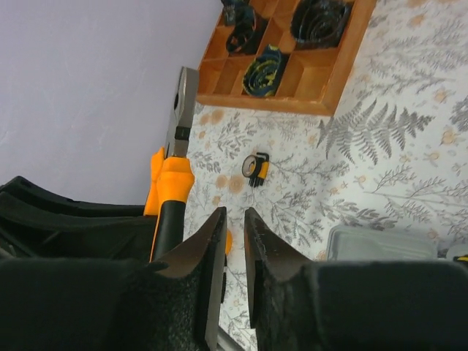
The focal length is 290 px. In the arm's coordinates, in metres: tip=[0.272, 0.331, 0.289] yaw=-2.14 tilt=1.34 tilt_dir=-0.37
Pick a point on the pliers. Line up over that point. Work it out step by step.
Pliers: pixel (172, 178)
Where the gripper would land: (385, 261)
Error right in the image: about -0.039 m
Error up in the image: about 0.026 m
Image right, in the arm's axes = (cos(yaw), sin(yaw)) = (cos(-2.14), sin(-2.14)) = (-0.539, -0.842)
Image up, in the arm's axes = (-sin(yaw), cos(yaw)) = (0.842, -0.539)
Move = error right * image right + error up * image up = -0.039 * (-0.539, -0.842) + 0.026 * (0.842, -0.539) = (0.043, 0.019) m
Target = tip + move = (0.272, 0.331) + (0.043, 0.019) = (0.315, 0.350) m
Distance to move = sqrt(0.043^2 + 0.019^2) = 0.047 m
Already lined up (within 0.02 m)? 0.047 >= 0.02, so no
